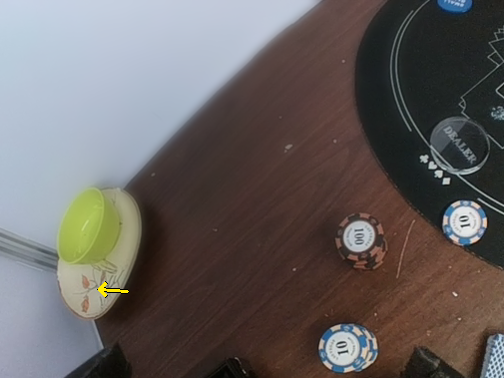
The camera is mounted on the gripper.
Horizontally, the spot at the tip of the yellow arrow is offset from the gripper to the left.
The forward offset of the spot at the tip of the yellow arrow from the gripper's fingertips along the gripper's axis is 26.7 centimetres.
